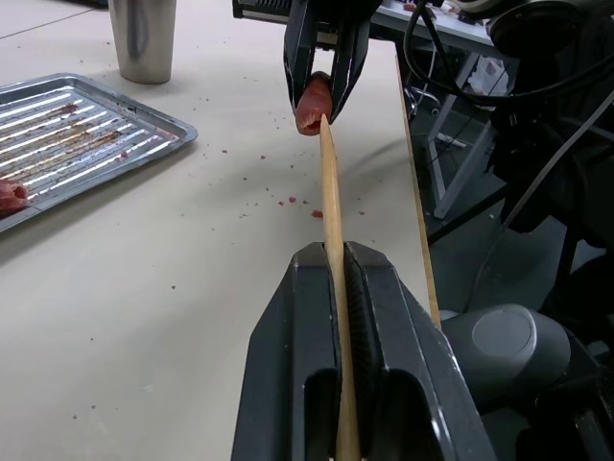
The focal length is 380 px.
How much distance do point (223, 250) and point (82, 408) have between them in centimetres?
10.1

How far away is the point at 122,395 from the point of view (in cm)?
14.7

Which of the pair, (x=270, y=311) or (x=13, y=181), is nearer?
(x=270, y=311)

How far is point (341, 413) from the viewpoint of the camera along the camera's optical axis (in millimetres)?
67

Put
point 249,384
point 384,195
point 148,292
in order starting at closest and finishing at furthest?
point 249,384 < point 148,292 < point 384,195

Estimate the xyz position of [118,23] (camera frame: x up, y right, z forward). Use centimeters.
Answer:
(18.5, -16.5, 33.4)

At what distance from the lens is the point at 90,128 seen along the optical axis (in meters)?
0.28

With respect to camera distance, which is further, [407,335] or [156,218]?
[156,218]

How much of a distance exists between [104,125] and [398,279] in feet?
0.94

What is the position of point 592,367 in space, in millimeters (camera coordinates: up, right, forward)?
(-120, 255, 329)

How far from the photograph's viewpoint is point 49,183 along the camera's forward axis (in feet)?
0.75

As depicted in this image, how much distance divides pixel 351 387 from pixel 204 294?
0.14m

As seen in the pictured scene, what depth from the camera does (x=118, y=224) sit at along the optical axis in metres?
0.21

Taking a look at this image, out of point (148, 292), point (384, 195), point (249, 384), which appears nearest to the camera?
point (249, 384)

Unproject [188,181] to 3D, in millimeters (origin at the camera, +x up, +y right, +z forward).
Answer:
(34, -78, 257)

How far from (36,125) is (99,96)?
6.1cm

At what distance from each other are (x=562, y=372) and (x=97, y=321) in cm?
37.3

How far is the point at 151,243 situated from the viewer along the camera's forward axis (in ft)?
0.69

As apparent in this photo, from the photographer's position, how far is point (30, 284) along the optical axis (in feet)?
0.57

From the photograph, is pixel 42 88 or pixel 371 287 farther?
pixel 42 88

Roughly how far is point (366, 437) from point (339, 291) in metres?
0.03

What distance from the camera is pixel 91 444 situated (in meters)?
0.13

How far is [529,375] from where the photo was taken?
13.23 inches
